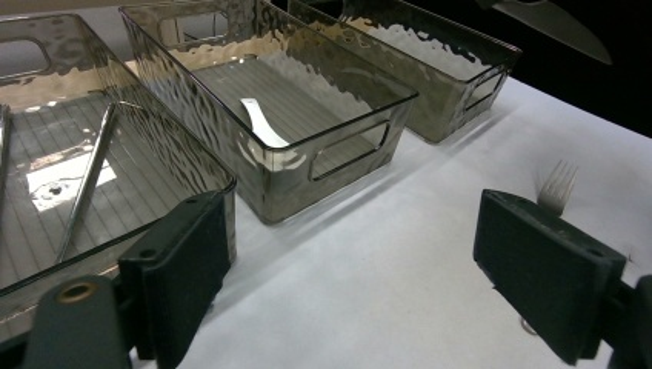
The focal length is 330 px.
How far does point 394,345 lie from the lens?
0.663ft

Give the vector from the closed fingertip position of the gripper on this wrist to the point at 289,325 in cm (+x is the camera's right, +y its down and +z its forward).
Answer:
(-3.2, 7.9, 9.0)

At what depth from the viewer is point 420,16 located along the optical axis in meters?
0.46

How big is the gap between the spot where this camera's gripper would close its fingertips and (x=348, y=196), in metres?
0.17

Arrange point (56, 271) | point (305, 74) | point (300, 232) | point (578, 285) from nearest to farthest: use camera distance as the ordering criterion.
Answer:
point (578, 285)
point (56, 271)
point (300, 232)
point (305, 74)

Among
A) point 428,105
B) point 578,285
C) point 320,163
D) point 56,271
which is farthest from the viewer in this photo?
point 428,105

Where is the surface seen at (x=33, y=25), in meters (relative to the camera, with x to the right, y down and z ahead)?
(-0.242, -0.132, 0.276)

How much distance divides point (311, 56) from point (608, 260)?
34.6cm

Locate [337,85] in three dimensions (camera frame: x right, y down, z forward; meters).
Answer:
(0.014, -0.104, 0.350)

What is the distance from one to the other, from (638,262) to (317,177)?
283mm

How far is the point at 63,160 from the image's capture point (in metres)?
0.27

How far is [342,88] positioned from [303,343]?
248mm

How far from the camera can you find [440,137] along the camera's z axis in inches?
14.01

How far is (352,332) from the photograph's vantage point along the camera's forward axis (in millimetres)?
204

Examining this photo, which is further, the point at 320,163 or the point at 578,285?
the point at 320,163

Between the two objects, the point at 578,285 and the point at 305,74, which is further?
the point at 305,74

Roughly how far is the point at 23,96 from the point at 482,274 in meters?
0.42

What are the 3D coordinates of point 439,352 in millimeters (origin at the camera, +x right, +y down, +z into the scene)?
(70, 104, 203)

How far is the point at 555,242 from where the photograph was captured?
68 millimetres

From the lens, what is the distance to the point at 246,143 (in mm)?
218

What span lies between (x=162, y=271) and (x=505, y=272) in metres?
0.08

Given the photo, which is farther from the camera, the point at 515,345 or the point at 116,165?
the point at 116,165

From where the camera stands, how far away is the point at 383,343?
0.20 m

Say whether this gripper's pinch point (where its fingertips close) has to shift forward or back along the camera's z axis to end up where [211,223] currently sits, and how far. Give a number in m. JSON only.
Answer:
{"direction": "back", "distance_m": 0.029}

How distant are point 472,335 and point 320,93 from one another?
0.28m

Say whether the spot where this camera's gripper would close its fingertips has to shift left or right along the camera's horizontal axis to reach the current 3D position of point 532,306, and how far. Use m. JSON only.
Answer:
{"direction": "right", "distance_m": 0.037}

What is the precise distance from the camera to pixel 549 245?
0.07 metres
